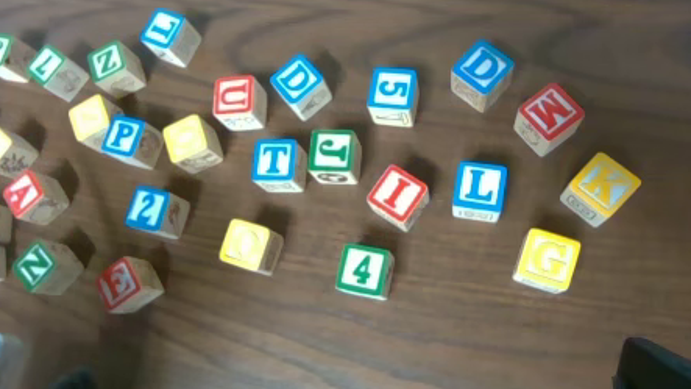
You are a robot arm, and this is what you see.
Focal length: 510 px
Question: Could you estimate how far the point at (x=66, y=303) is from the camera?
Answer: About 39.0 cm.

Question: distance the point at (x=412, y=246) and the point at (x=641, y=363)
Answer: About 26.2 cm.

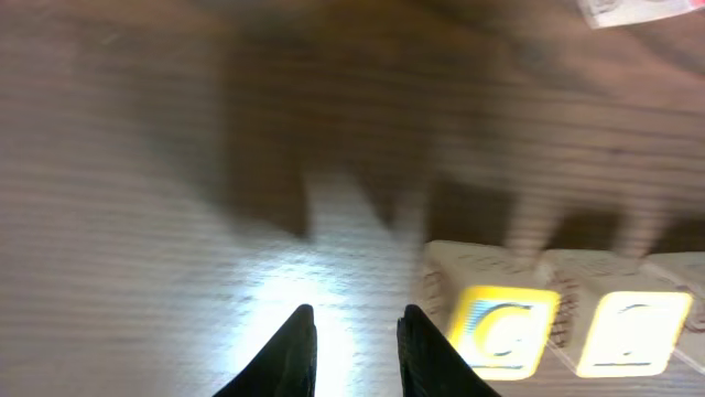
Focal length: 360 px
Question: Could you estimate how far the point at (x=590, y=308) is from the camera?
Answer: About 10.5 cm.

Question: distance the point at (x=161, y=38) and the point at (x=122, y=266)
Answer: About 6.8 cm.

